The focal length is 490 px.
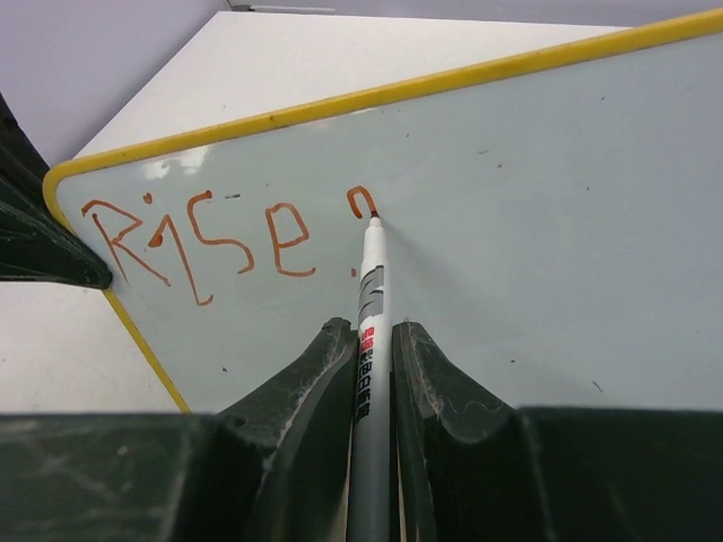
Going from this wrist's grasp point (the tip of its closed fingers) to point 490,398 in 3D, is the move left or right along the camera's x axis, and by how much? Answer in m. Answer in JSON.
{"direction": "right", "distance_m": 0.018}

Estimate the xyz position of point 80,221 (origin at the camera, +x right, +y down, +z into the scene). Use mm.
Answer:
(-129, -23, 231)

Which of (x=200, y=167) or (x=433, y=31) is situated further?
(x=433, y=31)

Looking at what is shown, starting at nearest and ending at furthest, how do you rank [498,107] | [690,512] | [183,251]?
[690,512] < [498,107] < [183,251]

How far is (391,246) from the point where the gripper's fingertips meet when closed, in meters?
0.06

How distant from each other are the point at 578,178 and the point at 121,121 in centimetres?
69.4

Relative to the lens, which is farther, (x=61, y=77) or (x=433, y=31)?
(x=61, y=77)

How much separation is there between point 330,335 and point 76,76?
73.0 cm

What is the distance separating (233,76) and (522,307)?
22.92 inches

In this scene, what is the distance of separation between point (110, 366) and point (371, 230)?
0.35 m

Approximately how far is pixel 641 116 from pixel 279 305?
0.17 meters

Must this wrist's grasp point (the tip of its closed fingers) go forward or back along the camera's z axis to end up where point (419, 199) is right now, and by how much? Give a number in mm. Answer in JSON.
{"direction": "forward", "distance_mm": 39}

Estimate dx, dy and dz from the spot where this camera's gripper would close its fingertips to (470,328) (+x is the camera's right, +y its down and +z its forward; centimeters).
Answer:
(4.4, 0.7, 6.7)

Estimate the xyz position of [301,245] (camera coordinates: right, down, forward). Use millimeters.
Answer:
(-26, -11, 214)

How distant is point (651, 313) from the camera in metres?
0.19

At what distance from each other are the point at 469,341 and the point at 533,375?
3.5cm

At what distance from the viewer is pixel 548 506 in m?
0.03

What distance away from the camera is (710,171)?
0.16 m

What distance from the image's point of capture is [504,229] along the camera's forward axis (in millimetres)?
186

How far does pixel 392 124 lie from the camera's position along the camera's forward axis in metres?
0.18

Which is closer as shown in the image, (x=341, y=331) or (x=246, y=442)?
(x=246, y=442)

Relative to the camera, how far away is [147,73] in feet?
2.47

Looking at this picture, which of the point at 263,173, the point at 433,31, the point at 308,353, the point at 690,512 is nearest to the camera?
the point at 690,512

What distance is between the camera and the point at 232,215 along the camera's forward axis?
0.21 m

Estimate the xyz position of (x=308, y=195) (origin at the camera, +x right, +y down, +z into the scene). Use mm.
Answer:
(-21, -30, 200)

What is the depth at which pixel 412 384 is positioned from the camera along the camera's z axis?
0.09 m

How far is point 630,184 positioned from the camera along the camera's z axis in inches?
6.50
